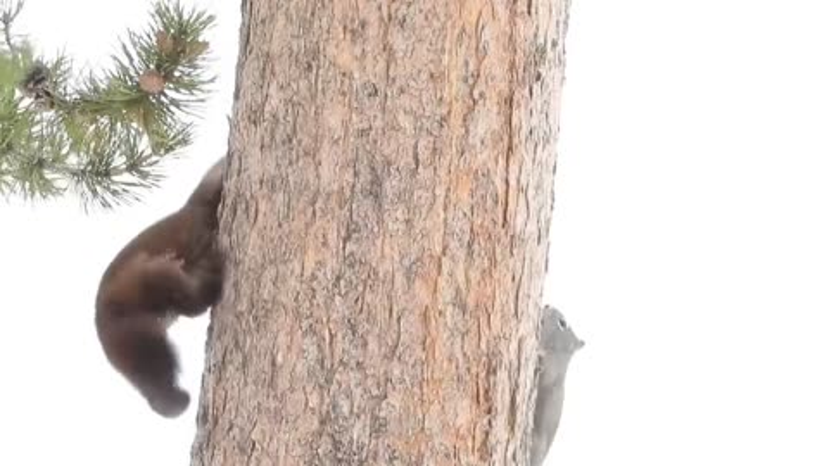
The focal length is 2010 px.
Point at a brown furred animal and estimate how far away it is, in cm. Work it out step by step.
Position in the image: (161, 294)
Edges: (133, 384), (223, 159)
Span in pixels = √((223 - 133)² + (384 - 159)²) = 242 px
Physical span ≈ 34.0 cm
Distance from the camera = focal length × physical span / span in pixels = 2010 × 34.0 / 242 = 282.4 cm
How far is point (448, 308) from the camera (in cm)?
266.0
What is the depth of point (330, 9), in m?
2.713
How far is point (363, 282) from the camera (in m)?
2.668
